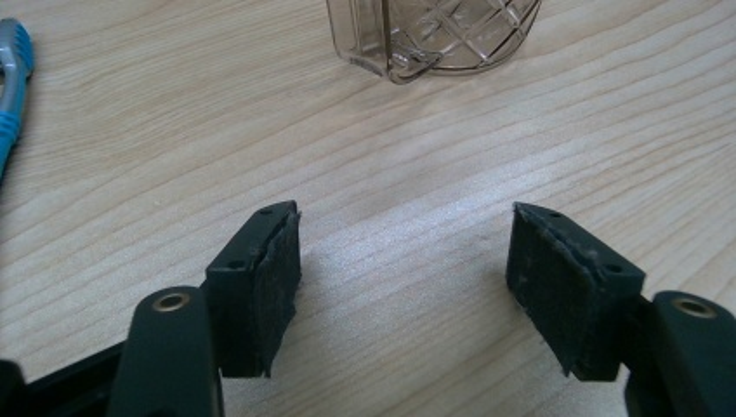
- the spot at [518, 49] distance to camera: 6 inches
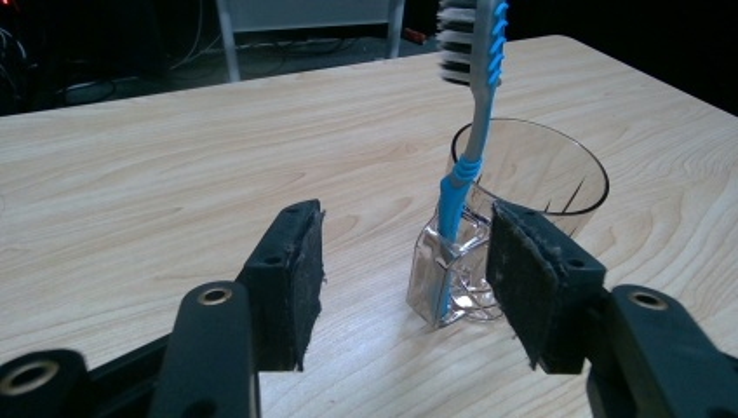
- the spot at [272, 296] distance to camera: 3 inches
